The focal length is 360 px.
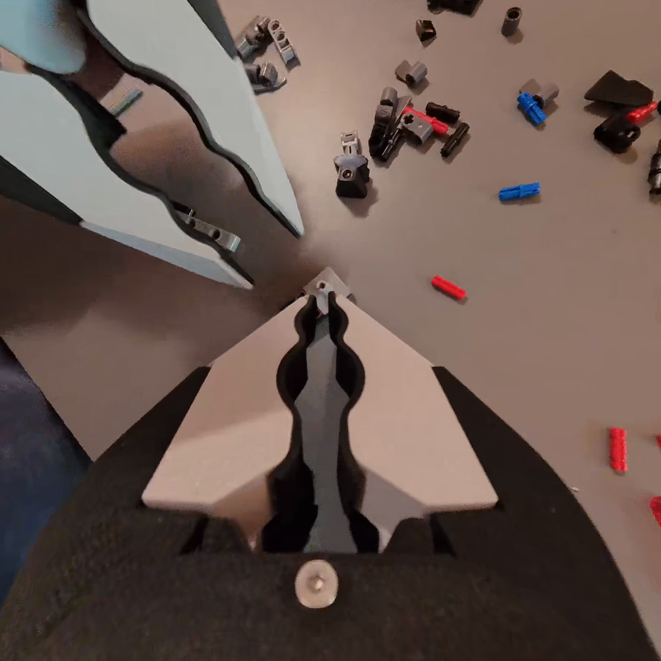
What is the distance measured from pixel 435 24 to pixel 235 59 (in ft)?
0.424

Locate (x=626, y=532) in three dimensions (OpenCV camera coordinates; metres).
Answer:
(0.111, 0.076, 0.140)

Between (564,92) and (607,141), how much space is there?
1.25 inches

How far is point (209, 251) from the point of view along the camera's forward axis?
0.136 meters

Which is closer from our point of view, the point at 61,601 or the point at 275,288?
the point at 61,601

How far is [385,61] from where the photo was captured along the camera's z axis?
0.622ft

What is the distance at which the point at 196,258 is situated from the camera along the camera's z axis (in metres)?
0.137

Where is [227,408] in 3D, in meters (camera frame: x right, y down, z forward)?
(-0.023, 0.018, 0.081)

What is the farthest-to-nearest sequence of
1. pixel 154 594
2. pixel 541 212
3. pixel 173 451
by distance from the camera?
pixel 541 212 > pixel 173 451 > pixel 154 594

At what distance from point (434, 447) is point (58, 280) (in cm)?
23.4

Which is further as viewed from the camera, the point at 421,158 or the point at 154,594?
the point at 421,158

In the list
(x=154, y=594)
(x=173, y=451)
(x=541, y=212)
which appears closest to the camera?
(x=154, y=594)

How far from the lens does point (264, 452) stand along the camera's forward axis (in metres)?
0.072

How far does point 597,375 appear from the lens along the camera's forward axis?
5.91 inches

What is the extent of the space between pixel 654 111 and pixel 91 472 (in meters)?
0.238

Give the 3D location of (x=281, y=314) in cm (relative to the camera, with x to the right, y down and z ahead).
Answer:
(-1.6, -0.5, 11.6)

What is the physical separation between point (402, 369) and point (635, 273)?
4.93 inches

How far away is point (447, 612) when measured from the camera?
0.155 ft

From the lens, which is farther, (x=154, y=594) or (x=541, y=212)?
(x=541, y=212)

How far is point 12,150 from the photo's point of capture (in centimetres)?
10.2

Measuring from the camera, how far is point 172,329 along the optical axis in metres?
0.192

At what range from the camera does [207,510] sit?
0.203ft

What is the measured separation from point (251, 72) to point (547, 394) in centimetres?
21.8
